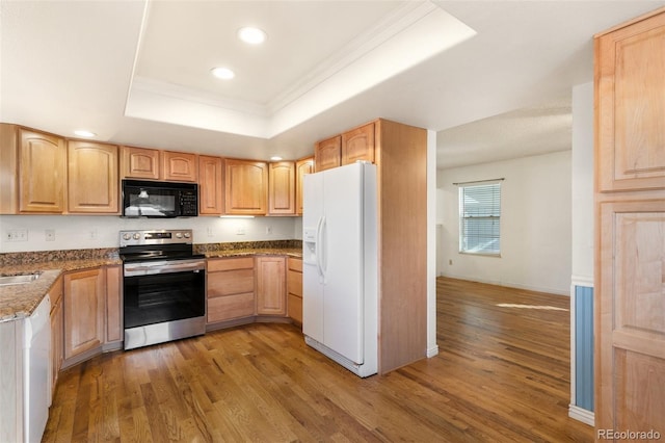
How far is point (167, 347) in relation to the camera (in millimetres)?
3330

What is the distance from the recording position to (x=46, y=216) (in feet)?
10.9

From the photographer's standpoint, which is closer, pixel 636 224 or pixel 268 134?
pixel 636 224

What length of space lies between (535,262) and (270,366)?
5.10 m

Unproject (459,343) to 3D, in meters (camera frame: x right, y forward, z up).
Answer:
(1.34, 3.41, -1.29)

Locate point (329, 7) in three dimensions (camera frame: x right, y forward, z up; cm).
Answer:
(-1, 177, 116)

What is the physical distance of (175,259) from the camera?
3484mm

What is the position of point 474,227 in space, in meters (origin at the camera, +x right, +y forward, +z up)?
(2.97, 6.79, -0.12)

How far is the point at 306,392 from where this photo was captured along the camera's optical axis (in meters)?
2.46

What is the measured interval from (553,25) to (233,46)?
5.93 feet

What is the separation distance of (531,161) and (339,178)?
4.59 m

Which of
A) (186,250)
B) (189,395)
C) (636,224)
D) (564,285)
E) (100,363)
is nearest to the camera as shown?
(636,224)

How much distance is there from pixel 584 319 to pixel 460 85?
1.68 meters

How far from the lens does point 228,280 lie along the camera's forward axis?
152 inches

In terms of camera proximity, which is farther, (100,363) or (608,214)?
(100,363)

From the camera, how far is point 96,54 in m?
1.68

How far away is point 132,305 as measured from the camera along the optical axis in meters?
3.27

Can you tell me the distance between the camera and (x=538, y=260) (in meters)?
5.73

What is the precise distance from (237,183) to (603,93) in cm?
372

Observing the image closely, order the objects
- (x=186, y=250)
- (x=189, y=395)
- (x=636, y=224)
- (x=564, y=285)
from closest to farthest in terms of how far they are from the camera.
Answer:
(x=636, y=224)
(x=189, y=395)
(x=186, y=250)
(x=564, y=285)

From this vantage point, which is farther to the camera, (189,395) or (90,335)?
(90,335)

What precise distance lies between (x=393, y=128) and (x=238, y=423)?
2496 millimetres

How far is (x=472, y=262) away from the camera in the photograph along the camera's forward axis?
6.76m
